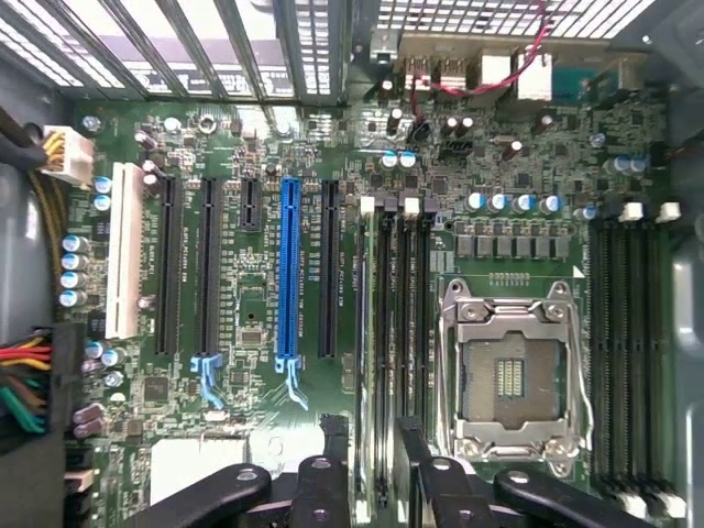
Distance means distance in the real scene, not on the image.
Prompt: What is the Euclidean distance between the point at x=184, y=504 and the point at x=681, y=454?
Response: around 259 mm

Prompt: How far from the camera would you say the point at x=232, y=168 is?
Response: around 231 mm

Prompt: What distance separates the point at x=554, y=265 from the camera?
Response: around 236 mm

Prompt: From the camera's point of view, is the point at x=184, y=504 or the point at x=483, y=83 farther away?
Response: the point at x=483, y=83

Prompt: Is the gap between the camera and the point at x=149, y=365 smaller than 100 mm? Yes or no?
Response: no

